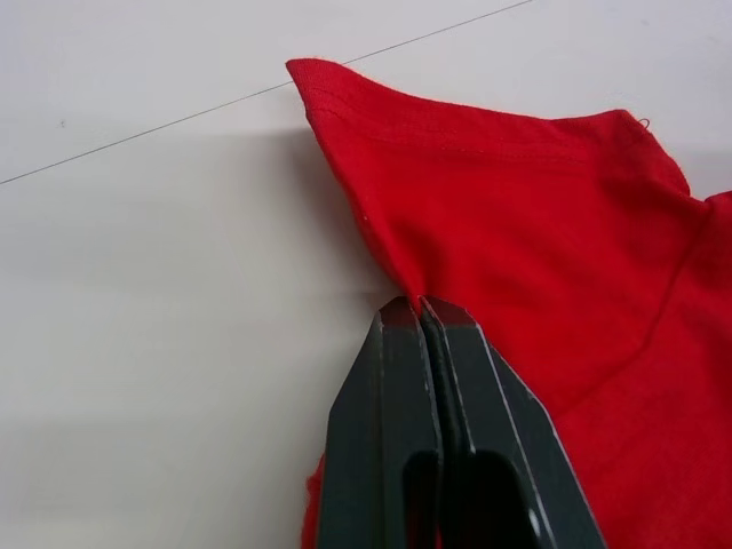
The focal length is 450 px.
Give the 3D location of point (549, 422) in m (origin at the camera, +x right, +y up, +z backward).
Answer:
(0.025, -0.020, -0.061)

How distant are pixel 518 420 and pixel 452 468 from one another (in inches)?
0.43

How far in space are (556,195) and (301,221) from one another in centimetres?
7.6

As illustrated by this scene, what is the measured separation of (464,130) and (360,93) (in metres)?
0.033

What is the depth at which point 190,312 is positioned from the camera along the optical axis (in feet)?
0.336

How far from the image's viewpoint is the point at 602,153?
0.144 meters

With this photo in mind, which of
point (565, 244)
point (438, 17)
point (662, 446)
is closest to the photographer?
point (662, 446)

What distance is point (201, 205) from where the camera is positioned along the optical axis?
0.396 ft

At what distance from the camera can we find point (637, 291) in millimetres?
117

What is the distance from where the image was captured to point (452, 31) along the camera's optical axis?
7.67 inches

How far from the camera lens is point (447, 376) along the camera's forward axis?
0.065 meters

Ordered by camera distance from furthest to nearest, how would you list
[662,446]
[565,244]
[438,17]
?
1. [438,17]
2. [565,244]
3. [662,446]

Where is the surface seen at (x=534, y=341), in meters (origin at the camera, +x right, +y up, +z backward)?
(0.038, -0.015, -0.102)

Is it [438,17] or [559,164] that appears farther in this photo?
[438,17]

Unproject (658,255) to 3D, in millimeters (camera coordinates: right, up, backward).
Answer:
(83, 5, -126)

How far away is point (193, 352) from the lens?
9.7 cm

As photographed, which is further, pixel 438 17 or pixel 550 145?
pixel 438 17

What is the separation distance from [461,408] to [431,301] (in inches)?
1.15

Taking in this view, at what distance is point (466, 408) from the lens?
6.0 centimetres

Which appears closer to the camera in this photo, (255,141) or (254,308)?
(254,308)

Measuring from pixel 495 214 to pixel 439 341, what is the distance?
0.203 feet

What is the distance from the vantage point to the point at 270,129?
13.7cm
